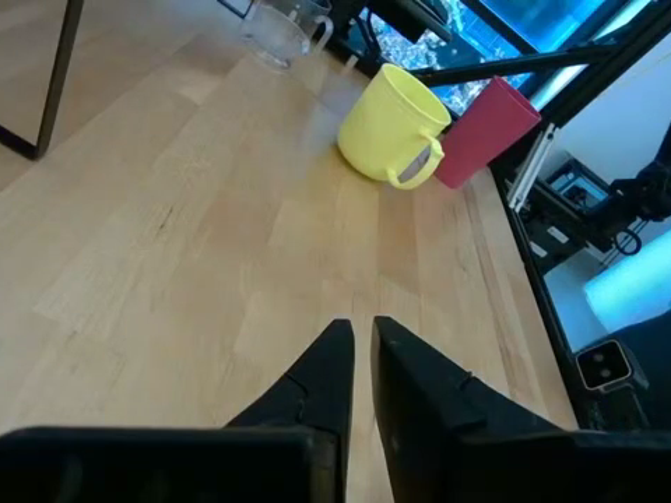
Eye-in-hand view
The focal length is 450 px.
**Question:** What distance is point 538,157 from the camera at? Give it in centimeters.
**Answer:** Estimated at 77.4 cm.

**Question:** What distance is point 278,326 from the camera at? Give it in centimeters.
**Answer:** Estimated at 28.8 cm.

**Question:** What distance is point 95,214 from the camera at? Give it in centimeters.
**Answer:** Estimated at 25.6 cm.

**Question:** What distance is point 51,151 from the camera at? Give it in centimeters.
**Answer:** Estimated at 26.5 cm.

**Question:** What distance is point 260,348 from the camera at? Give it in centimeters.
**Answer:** Estimated at 26.9 cm.

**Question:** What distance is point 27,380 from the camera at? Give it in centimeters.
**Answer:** Estimated at 18.1 cm.

